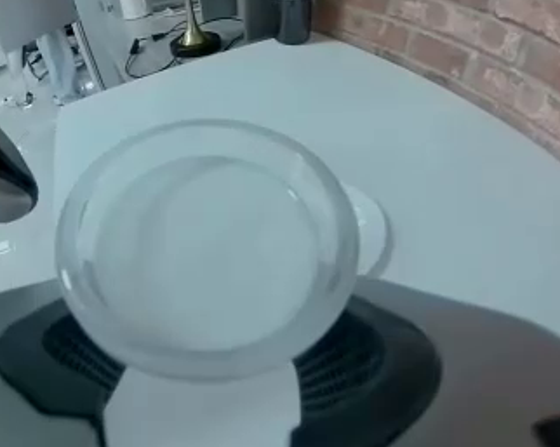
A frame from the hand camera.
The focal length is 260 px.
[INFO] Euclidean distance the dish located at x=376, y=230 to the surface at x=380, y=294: 17 cm.
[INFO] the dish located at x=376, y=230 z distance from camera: 24 cm.
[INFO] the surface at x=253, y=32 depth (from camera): 52 cm.
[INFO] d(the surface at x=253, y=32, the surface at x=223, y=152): 63 cm.
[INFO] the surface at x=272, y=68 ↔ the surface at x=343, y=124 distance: 19 cm.
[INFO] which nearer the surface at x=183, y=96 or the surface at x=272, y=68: The surface at x=183, y=96.
